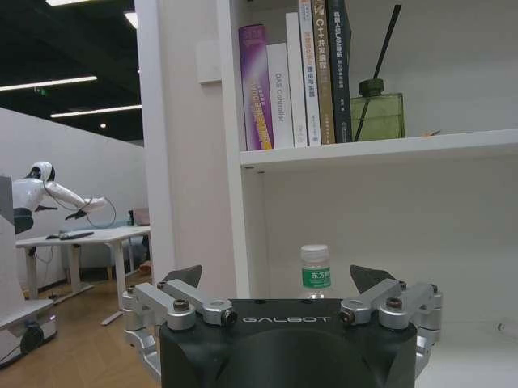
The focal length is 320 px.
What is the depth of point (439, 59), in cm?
62.3
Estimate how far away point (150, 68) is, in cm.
70.4
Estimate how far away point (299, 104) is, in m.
0.48
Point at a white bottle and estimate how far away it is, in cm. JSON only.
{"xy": [313, 255], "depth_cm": 45.1}
